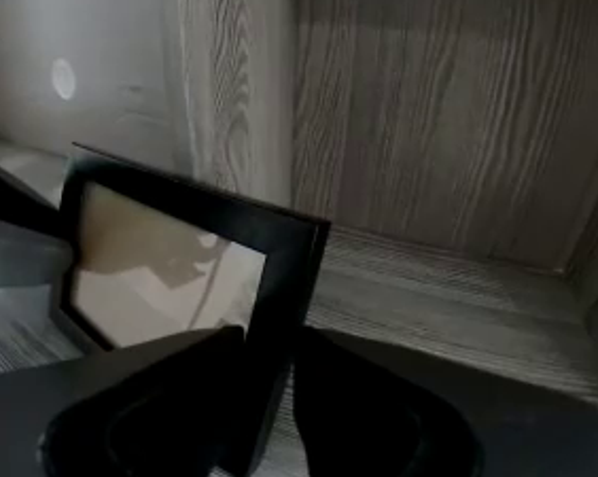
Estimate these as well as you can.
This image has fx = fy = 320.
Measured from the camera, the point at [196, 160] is 13.3cm away.
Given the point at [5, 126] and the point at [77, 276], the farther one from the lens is the point at [5, 126].
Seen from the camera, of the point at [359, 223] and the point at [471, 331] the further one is the point at [359, 223].
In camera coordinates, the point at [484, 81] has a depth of 18.2cm.
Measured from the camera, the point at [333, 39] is 19.6cm away.
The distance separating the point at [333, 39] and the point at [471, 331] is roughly 21.7cm.
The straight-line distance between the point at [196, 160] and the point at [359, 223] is 17.5cm.
